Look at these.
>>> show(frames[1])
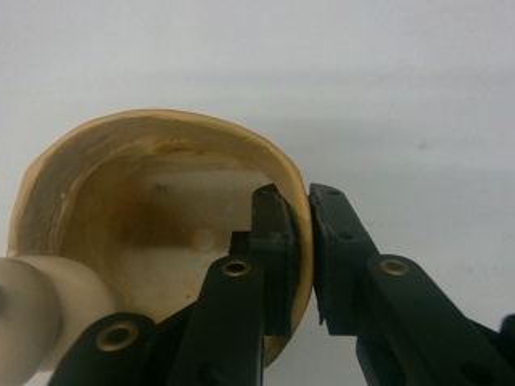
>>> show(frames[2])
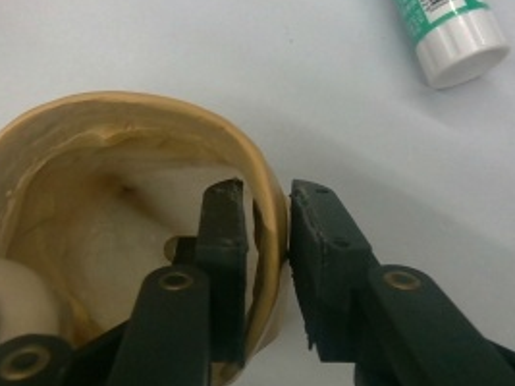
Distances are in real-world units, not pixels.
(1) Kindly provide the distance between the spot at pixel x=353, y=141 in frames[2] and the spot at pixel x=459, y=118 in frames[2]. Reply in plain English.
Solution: Estimated: 3.7 cm.
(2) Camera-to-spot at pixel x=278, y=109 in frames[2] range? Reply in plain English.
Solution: That's 16.7 cm.
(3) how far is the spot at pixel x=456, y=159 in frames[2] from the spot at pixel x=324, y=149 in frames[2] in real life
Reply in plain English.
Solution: ~4.5 cm
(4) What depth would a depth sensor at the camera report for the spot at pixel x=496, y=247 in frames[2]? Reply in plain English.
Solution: Its depth is about 14.2 cm.
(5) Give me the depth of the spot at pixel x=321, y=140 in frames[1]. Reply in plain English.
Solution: 19.2 cm.
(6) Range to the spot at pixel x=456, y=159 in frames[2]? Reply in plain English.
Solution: Roughly 15.0 cm.
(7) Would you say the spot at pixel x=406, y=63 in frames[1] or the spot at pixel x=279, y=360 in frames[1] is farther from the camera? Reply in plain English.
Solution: The farther one is the spot at pixel x=406, y=63 in frames[1].
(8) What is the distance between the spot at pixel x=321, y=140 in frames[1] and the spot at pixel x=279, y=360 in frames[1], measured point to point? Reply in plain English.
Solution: Somewhere around 11.5 cm.
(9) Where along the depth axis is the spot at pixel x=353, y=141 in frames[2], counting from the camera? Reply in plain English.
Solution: 15.9 cm from the camera.
